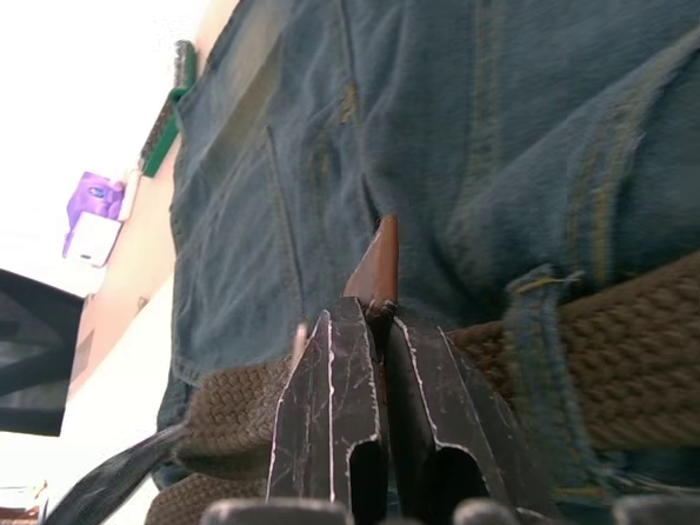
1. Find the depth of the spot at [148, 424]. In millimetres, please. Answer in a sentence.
In this image, the depth of the spot at [148, 424] is roughly 367 millimeters.
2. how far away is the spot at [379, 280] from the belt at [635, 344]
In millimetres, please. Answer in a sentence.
The Euclidean distance from the belt at [635, 344] to the spot at [379, 280] measures 49 millimeters.
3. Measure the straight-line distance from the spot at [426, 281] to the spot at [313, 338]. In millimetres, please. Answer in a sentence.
From the spot at [426, 281] to the spot at [313, 338] it is 75 millimeters.
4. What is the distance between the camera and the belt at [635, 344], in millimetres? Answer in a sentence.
The estimated depth of the belt at [635, 344] from the camera is 85 millimeters.
